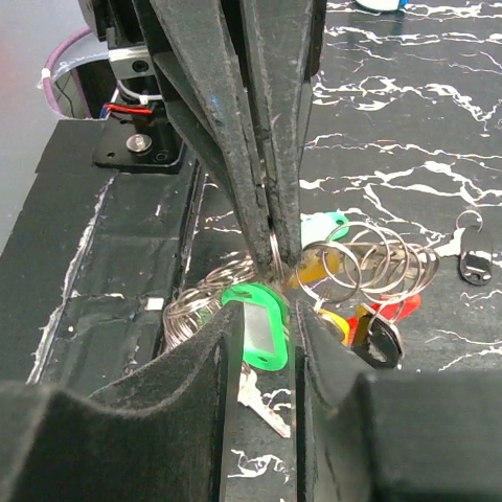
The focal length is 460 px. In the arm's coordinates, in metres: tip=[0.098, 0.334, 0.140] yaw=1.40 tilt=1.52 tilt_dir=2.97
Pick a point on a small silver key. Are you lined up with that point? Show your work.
Small silver key: pixel (278, 428)
Spot straight below the gripper: (263, 309)
Gap right in the picture ≈ 0.007 m
Gap up in the picture ≈ -0.002 m
Picture right, in the arm's axes = (cos(yaw), sin(yaw)) = (cos(1.40), sin(1.40)) = (0.170, 0.985)
Picture up, in the arm's axes = (-sin(yaw), cos(yaw)) = (-0.985, 0.170)
Move = gap right × picture right + gap up × picture up = 0.007 × (0.170, 0.985) + (-0.002) × (-0.985, 0.170) = (0.003, 0.007) m
Goal = tip + move = (0.098, 0.334) + (0.003, 0.007) = (0.101, 0.341) m
Distance to move = √(0.003² + 0.007²) = 0.008 m
Lined up (within 0.02 m)? 0.008 < 0.02, so yes
